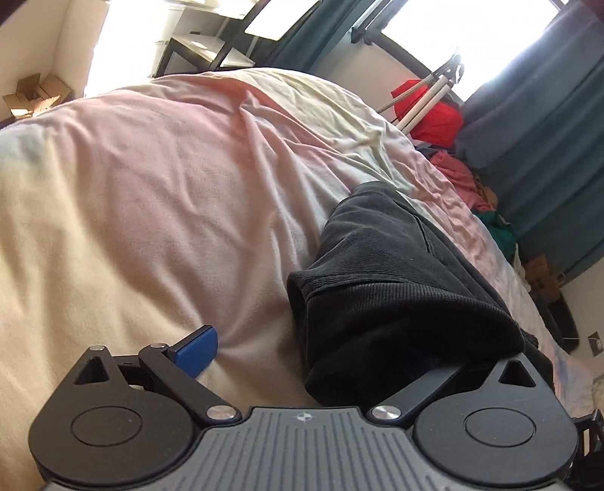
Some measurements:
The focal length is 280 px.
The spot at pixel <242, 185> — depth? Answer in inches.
9.0 inches
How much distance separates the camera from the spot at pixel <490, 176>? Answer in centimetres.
145.5 centimetres
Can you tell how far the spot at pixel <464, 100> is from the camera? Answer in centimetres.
132.7 centimetres
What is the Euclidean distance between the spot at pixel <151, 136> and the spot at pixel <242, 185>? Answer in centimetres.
9.3 centimetres
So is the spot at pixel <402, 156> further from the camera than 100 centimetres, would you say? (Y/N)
N
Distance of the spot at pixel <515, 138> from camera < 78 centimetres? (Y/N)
N
